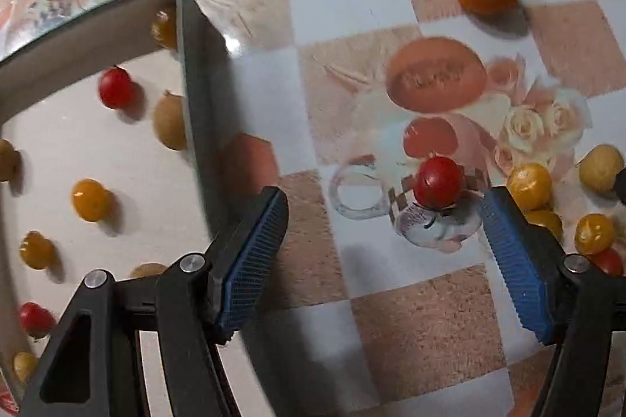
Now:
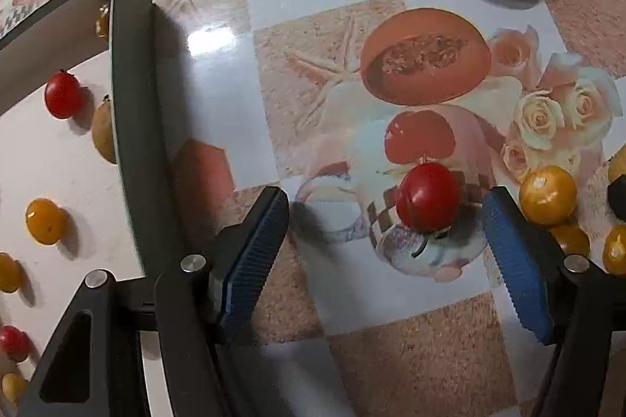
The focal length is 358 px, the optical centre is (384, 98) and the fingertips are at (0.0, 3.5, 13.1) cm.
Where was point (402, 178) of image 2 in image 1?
[417, 167]
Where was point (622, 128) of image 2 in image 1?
[591, 137]
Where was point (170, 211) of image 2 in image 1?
[222, 192]
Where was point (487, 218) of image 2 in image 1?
[487, 217]
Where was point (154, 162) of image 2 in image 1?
[208, 151]
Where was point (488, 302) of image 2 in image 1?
[481, 271]
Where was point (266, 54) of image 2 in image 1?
[308, 65]
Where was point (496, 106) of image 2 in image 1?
[490, 116]
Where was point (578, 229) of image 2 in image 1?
[554, 214]
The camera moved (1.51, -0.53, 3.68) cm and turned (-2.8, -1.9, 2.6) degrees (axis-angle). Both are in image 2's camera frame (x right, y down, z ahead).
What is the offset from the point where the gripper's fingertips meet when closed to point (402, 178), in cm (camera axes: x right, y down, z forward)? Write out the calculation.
In image 1: (417, 167)
Lens distortion: small
Without the rotation = (417, 167) rotated by (2.8, 1.9, -2.6) degrees = (431, 147)
Disparity in y = 147 - 178 = -31 px
Pixels from centre = 147 - 98 = 49 px
Depth = (focal length * move down - pixels from centre * move ahead) / disparity = (358 * (-0.53) - 49 * 3.68) / (-31) = (-189.74 - 180.32) / (-31) = -370.06 / (-31) = 11.9 cm
Right of the camera = (x - centre x) * depth / focal length = (402 - 384) * 11.9 / 358 = 0.6 cm
Down from the camera = (y - centre y) * depth / focal length = (178 - 98) * 11.9 / 358 = 2.7 cm
From the fingertips = (right, down, depth) - fingertips = (0.6, 2.7, 11.9) - (0.0, 3.5, 13.1) = (0.6, -0.8, -1.2) cm
Between the fingers? maybe
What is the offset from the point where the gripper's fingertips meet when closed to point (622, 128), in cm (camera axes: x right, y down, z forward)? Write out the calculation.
In image 1: (591, 137)
Lens distortion: noticeable, but triangulation still works here
Without the rotation = (591, 137) rotated by (2.8, 1.9, -2.6) degrees = (608, 110)
Disparity in y = 110 - 128 = -18 px
Pixels from centre = 110 - 98 = 12 px
Depth = (focal length * move down - pixels from centre * move ahead) / disparity = (358 * (-0.53) - 12 * 3.68) / (-18) = (-189.74 - 44.16) / (-18) = -233.9 / (-18) = 13.0 cm
Right of the camera ≈ 10.3 cm
Down from the camera ≈ 1.3 cm
From the fingertips = (right, down, depth) - fingertips = (10.3, 1.3, 13.0) - (0.0, 3.5, 13.1) = (10.3, -2.2, -0.1) cm
Between the fingers? no
